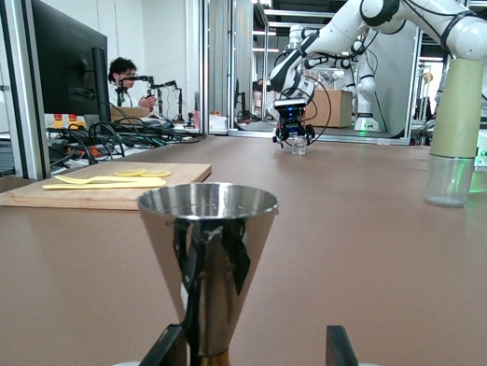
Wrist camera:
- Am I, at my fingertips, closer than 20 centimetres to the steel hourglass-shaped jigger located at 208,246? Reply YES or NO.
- YES
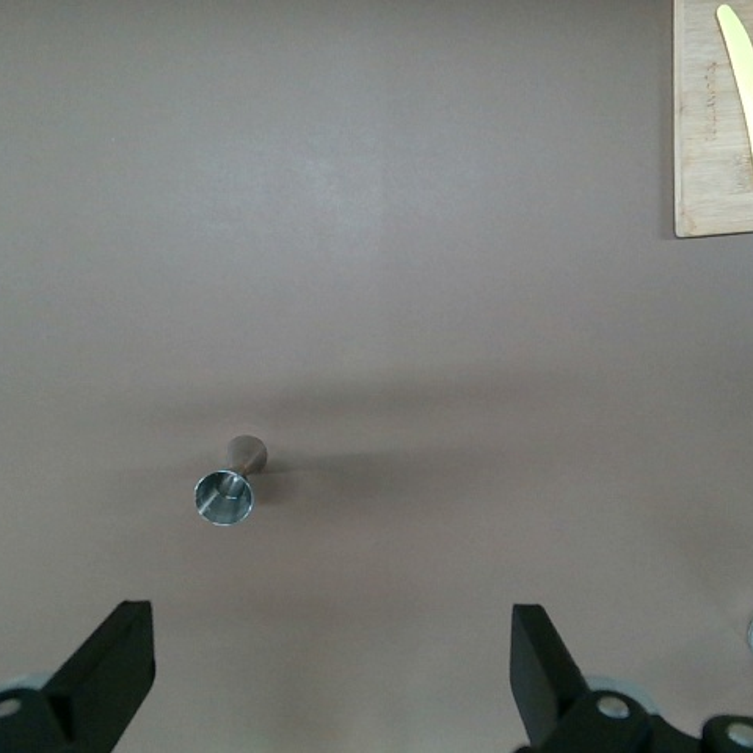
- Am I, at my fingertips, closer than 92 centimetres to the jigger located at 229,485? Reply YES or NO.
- YES
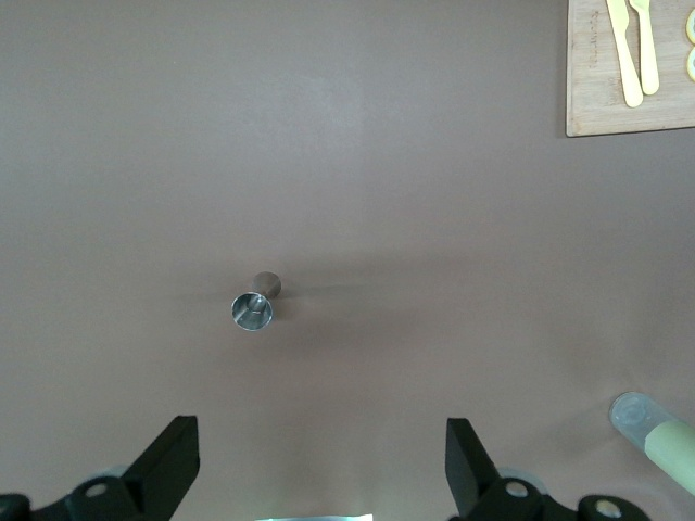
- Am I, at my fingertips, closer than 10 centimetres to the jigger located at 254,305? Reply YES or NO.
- NO
